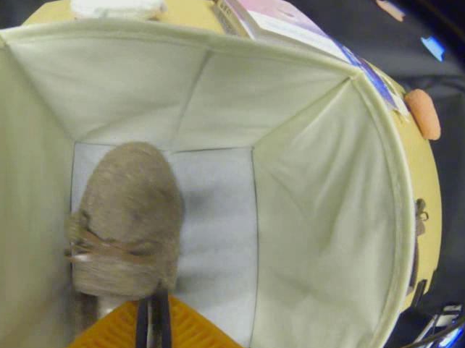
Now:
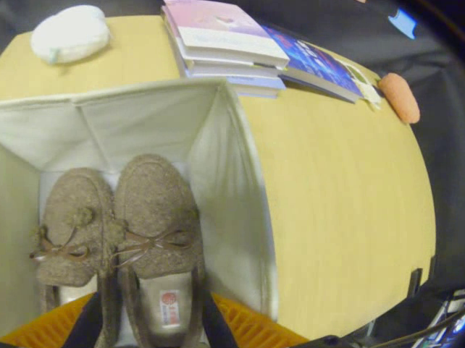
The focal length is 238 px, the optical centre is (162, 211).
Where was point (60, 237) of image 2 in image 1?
[111, 229]
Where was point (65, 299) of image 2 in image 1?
[104, 311]
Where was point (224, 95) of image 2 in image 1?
[358, 82]
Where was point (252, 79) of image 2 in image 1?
hidden
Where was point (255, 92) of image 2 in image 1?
hidden
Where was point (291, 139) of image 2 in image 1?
hidden
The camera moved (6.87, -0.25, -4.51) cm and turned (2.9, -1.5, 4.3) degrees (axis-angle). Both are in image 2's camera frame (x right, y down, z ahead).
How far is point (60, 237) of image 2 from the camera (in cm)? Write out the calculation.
Same point in image 1: (111, 229)
Lens distortion: too large to triangulate
Depth ≈ 21.8 cm
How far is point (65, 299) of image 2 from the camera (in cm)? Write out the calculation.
Same point in image 1: (104, 311)
Lens distortion: too large to triangulate
Depth ≈ 21.5 cm
